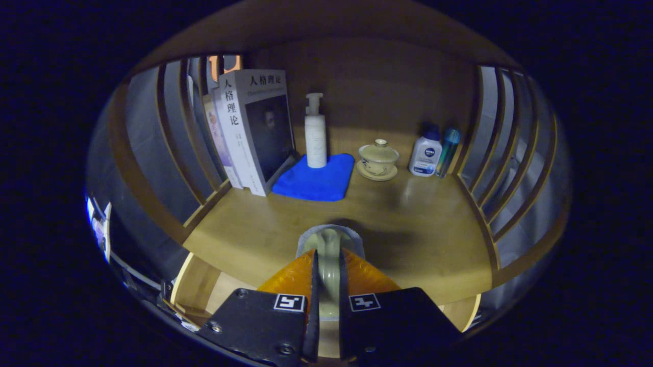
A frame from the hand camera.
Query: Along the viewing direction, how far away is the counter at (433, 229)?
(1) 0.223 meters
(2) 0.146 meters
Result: 1
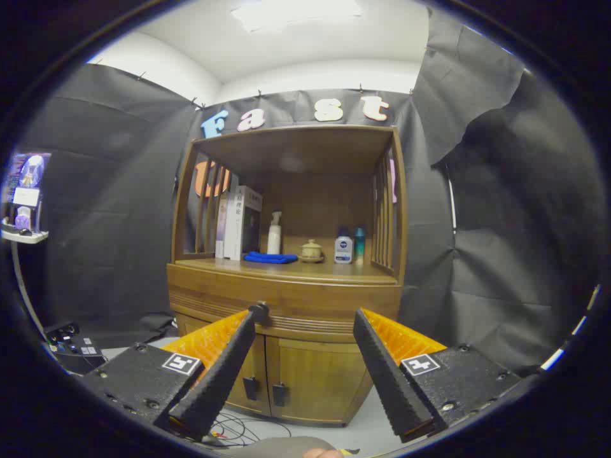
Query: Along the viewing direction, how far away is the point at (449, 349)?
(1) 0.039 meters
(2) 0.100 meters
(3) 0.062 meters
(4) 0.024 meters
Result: 3
